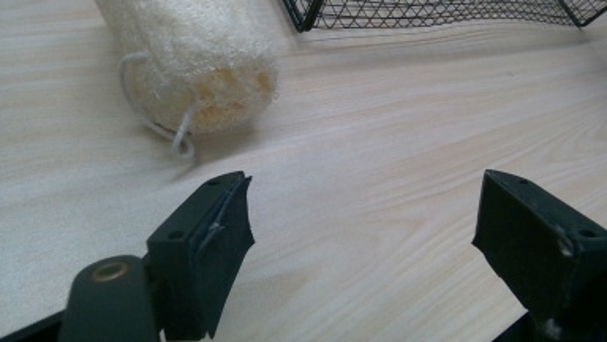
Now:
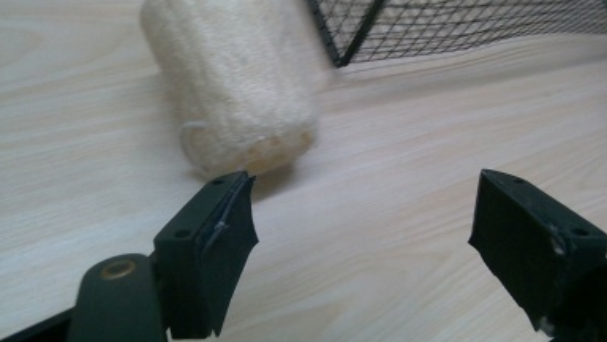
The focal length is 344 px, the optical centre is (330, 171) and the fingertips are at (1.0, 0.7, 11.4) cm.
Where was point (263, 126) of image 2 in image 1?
[213, 52]
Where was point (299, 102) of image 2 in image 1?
[254, 34]
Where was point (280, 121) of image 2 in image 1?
[233, 49]
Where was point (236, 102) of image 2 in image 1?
[182, 24]
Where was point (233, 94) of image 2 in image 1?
[178, 16]
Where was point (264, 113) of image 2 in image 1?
[214, 38]
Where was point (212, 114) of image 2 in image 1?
[155, 40]
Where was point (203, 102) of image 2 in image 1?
[144, 27]
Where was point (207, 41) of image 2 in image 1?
out of view
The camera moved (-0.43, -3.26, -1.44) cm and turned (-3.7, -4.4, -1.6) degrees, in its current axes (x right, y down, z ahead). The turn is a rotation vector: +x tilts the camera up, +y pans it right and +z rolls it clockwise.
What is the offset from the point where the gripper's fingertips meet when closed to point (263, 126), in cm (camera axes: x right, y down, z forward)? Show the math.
In image 1: (213, 52)
Lens distortion: small
Corrected for the turn = (213, 52) rotated by (3.7, 4.4, 1.6) degrees = (243, 27)
Shift in y = 27 - 126 = -99 px
Pixels from centre = 27 - 171 = -144 px
Depth = (focal length * move down - pixels from centre * move ahead) / shift = (344 * (-3.26) - (-144) * (-1.44)) / (-99) = (-1121.44 - 207.36) / (-99) = -1328.8 / (-99) = 13.4 cm
Right of the camera = (x - centre x) * depth / focal length = (263 - 330) * 13.4 / 344 = -2.6 cm
Down from the camera = (y - centre y) * depth / focal length = (126 - 171) * 13.4 / 344 = -1.8 cm
Offset = (right, down, depth) - fingertips = (-2.6, -1.8, 13.4) - (1.0, 0.7, 11.4) = (-3.6, -2.5, 2.0) cm
Between the fingers? no
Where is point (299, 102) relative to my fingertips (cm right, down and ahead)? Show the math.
In image 1: (254, 34)
Lens distortion: small
Corrected for the turn = (254, 34) rotated by (3.7, 4.4, 1.6) degrees = (284, 8)
Shift in y = 8 - 102 = -94 px
Pixels from centre = 8 - 171 = -163 px
Depth = (focal length * move down - pixels from centre * move ahead) / shift = (344 * (-3.26) - (-163) * (-1.44)) / (-94) = (-1121.44 - 234.72) / (-94) = -1356.16 / (-94) = 14.4 cm
Right of the camera = (x - centre x) * depth / focal length = (299 - 330) * 14.4 / 344 = -1.3 cm
Down from the camera = (y - centre y) * depth / focal length = (102 - 171) * 14.4 / 344 = -2.9 cm
Offset = (right, down, depth) - fingertips = (-1.3, -2.9, 14.4) - (1.0, 0.7, 11.4) = (-2.3, -3.6, 3.0) cm
Between the fingers? no
